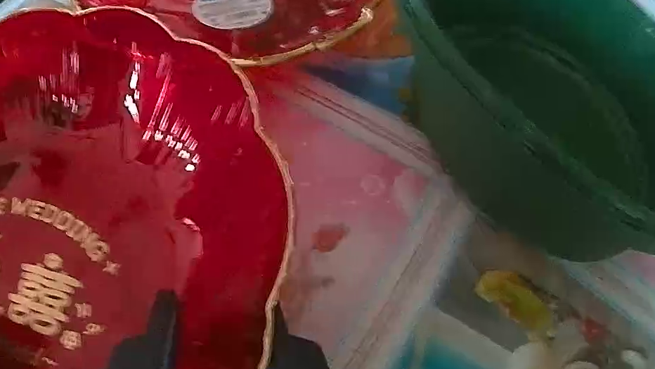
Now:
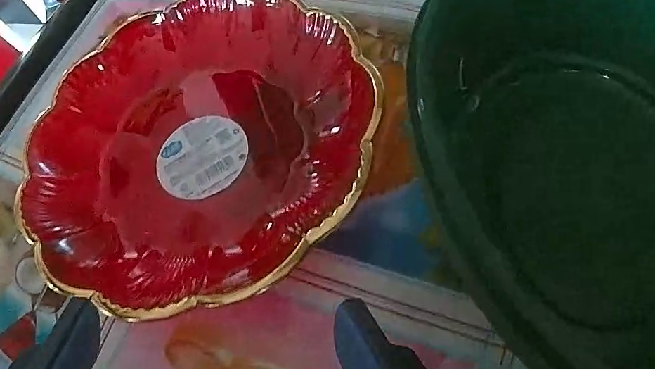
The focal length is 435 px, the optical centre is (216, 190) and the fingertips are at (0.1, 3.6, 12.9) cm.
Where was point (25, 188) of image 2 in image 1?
out of view
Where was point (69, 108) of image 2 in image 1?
out of view
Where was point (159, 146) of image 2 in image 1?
out of view
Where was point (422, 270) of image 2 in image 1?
[394, 109]
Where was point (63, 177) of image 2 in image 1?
out of view
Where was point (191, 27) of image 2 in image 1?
out of view
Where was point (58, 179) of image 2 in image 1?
out of view
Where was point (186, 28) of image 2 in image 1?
out of view
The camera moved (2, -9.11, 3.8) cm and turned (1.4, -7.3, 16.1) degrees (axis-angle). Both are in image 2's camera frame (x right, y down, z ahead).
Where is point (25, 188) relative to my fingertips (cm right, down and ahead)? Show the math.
In image 1: out of view, so can't triangulate
Estimated depth ≈ 19.0 cm
Right of the camera ≈ -8.9 cm
Down from the camera ≈ -0.1 cm
From the fingertips = (right, down, depth) − fingertips = (-8.9, -0.1, 19.0) − (0.1, 3.6, 12.9) = (-9.0, -3.7, 6.1) cm
Between the fingers? no
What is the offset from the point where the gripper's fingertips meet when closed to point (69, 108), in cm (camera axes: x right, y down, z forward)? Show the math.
In image 1: out of view, so can't triangulate
Estimated depth ≈ 21.2 cm
Right of the camera ≈ -7.6 cm
Down from the camera ≈ -4.2 cm
From the fingertips = (right, down, depth) − fingertips = (-7.6, -4.2, 21.2) − (0.1, 3.6, 12.9) = (-7.7, -7.8, 8.3) cm
Between the fingers? no
